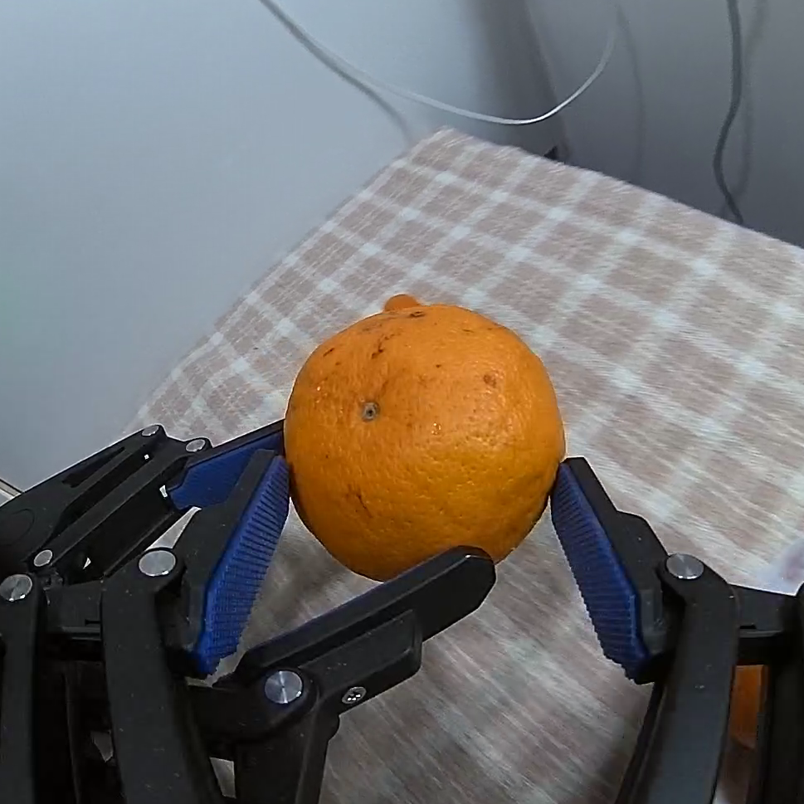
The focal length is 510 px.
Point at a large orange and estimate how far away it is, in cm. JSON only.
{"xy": [422, 439], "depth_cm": 10.3}
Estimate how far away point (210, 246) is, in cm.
34.6
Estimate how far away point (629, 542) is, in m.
0.082
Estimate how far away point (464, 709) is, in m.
0.156
